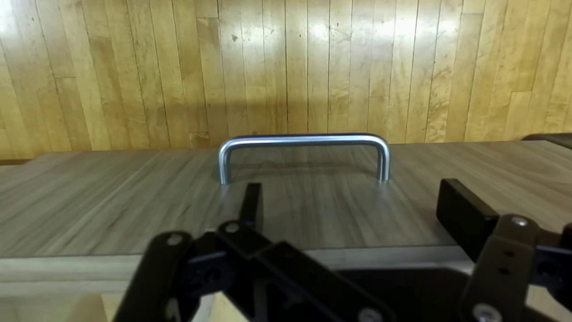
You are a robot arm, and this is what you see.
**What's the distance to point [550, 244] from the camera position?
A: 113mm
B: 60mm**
A: 113mm

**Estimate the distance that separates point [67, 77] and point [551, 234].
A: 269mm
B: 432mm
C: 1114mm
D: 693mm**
D: 693mm

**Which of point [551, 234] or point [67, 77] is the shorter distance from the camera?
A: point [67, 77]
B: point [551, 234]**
B: point [551, 234]

